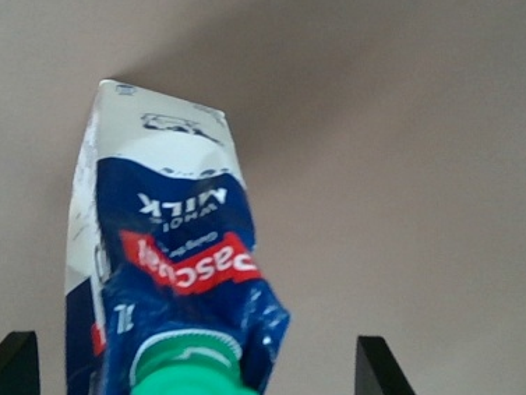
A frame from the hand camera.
[request] Exercise: find the lateral displacement from the fingertips to the green cap. I need it in centimetres.
[reply] left 0.3 cm
